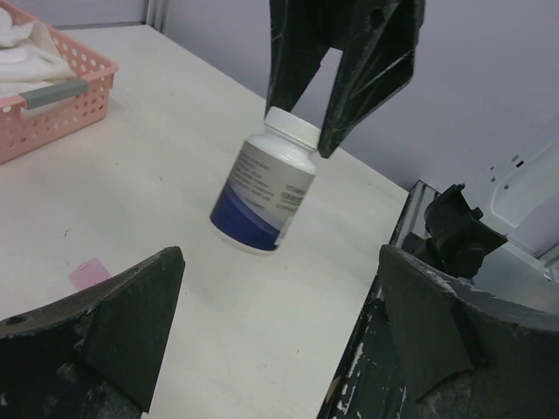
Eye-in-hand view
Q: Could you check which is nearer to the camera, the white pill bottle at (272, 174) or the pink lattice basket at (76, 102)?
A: The white pill bottle.
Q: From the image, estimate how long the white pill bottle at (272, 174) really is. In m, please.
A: 0.084 meters.
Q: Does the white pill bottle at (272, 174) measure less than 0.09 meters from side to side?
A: Yes.
